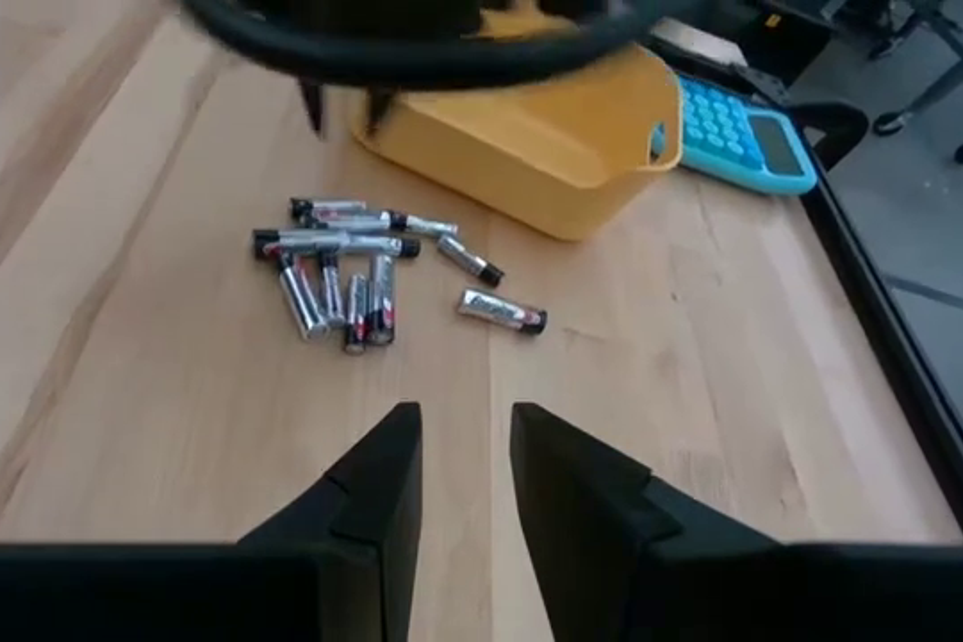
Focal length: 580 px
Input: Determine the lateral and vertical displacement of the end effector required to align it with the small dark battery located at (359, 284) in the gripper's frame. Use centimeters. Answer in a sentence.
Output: The gripper should go 3.8 cm left and 3.2 cm down.
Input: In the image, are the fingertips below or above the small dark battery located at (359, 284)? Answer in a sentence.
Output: In the image, the fingertips are below the small dark battery located at (359, 284).
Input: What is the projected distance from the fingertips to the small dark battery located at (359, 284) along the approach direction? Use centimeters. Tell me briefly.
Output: Looks like 19.4 cm.
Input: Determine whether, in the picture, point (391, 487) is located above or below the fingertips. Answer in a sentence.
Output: In the picture, point (391, 487) is below the fingertips.
